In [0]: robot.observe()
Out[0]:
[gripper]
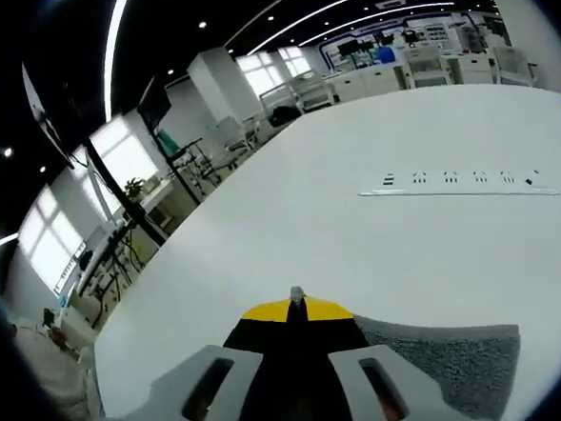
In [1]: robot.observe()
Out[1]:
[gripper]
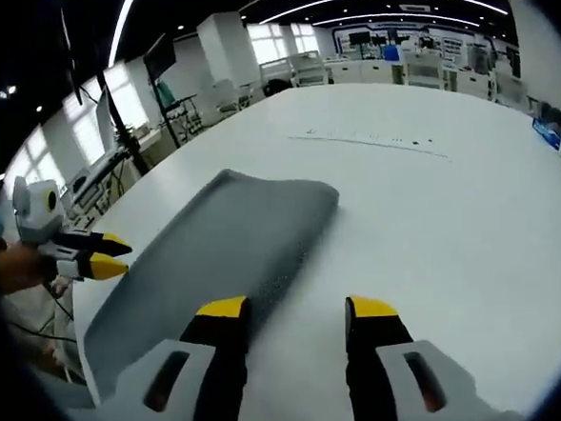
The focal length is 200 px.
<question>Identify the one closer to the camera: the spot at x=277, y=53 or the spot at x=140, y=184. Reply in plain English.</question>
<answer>That would be the spot at x=140, y=184.</answer>
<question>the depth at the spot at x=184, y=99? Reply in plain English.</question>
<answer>Approximately 1.448 meters.</answer>
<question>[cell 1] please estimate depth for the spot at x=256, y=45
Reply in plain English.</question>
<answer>Close to 4.094 meters.</answer>
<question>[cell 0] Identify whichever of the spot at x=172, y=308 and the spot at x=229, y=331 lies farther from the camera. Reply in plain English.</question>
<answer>Probably the spot at x=172, y=308.</answer>
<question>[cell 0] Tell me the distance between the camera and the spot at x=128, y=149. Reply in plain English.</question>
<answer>I'd estimate 3.369 meters.</answer>
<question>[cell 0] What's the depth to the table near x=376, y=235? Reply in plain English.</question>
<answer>It's 0.184 meters away.</answer>
